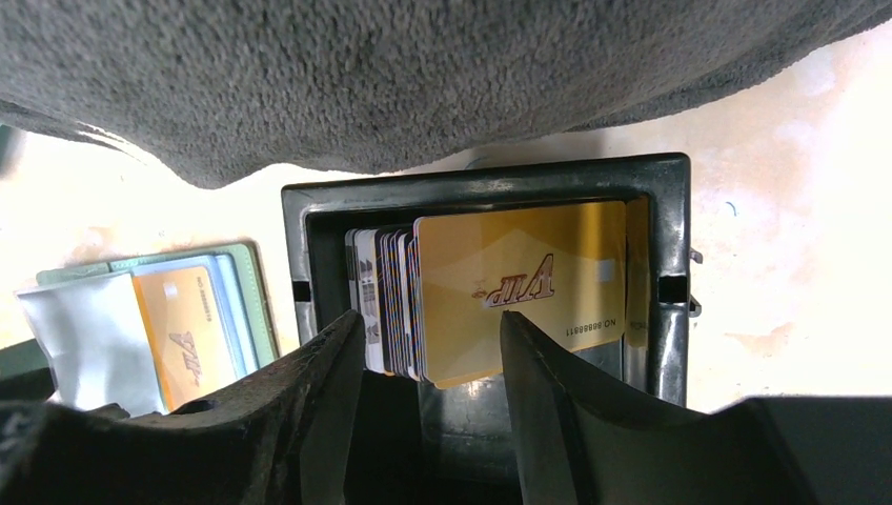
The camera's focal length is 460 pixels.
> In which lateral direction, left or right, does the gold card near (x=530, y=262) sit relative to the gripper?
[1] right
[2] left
[1]
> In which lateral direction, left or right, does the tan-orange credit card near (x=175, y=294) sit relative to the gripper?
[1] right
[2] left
[2]
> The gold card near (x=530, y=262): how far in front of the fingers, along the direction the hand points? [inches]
0.3in
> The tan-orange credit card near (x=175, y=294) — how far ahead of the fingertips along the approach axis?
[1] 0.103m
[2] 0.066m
[2]
